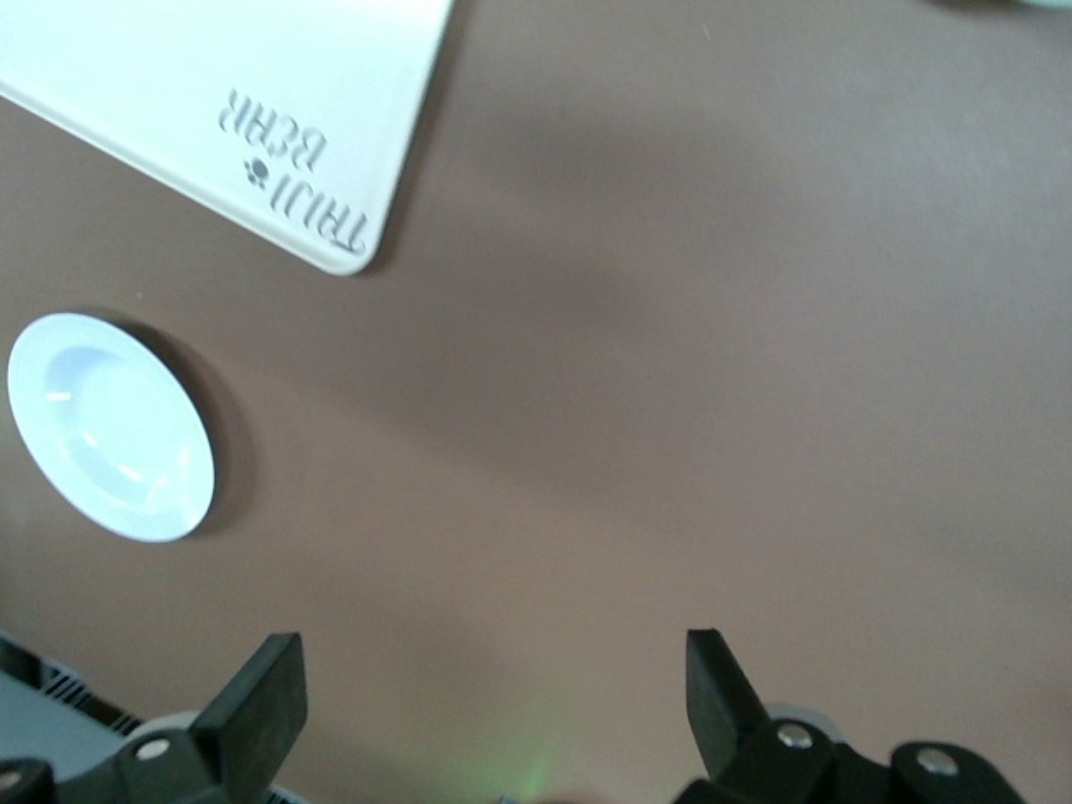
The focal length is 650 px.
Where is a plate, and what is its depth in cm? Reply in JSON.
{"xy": [109, 429], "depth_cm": 59.9}
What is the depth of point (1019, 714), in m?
0.449
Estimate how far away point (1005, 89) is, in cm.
32.5
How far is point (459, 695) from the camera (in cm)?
61.2
